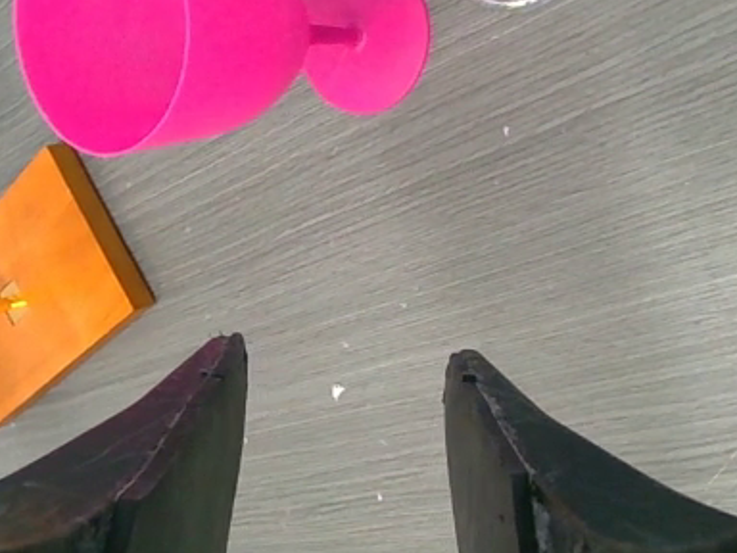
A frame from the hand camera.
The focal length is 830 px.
**Does point [204, 312] appear closer to the camera than point [572, 135] in this picture? True or false?**
False

**depth of point [338, 210]
Use mm. Digits only.**
430

**How far does point [392, 409] lie from the point of view of this shot, in mm? Digits only.**
439

**Point [709, 306] is less than 700 mm from camera, true? True or false?**
True

**From point [338, 210], how far is point [204, 312], in mm? Digits only.**
121

**What's the depth to point [488, 471], in mm? Digits only.**
96

**How much distance separates the camera from point [198, 507], in mm? Digits only.**
104

